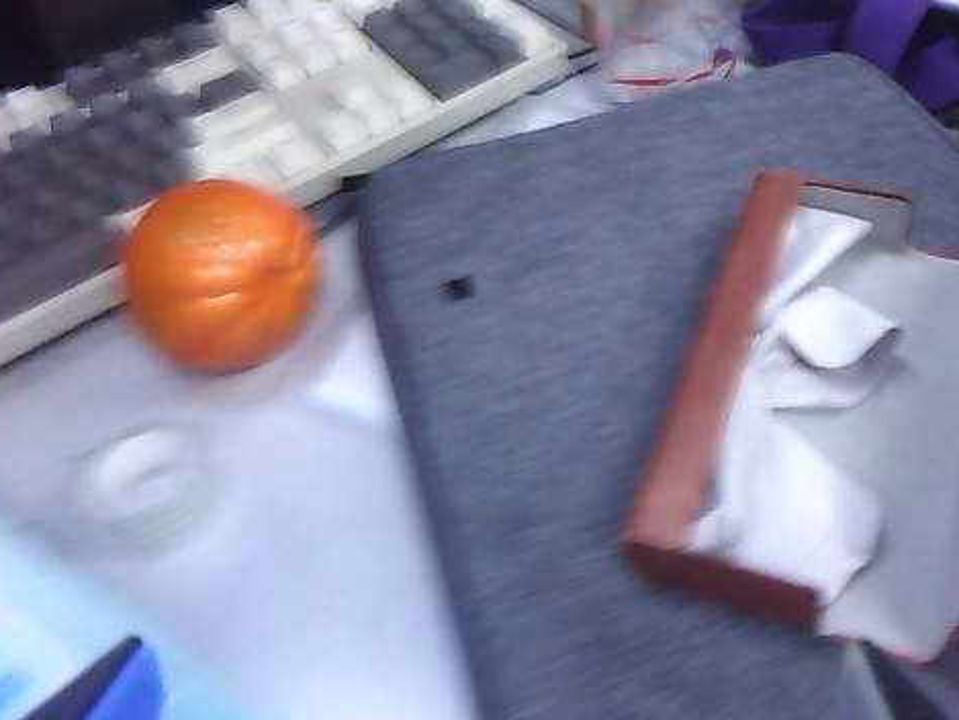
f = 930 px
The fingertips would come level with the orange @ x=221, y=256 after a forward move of 25.0 centimeters.
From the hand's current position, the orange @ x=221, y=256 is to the left.
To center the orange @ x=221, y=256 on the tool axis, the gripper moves 13.2 centimeters to the left and 8.5 centimeters down.
